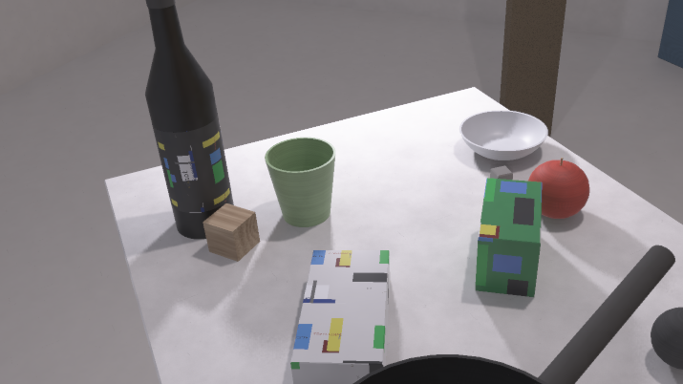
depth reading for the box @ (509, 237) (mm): 703
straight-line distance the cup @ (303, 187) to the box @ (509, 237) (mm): 254
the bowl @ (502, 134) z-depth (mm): 1023
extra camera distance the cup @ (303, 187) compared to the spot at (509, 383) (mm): 312
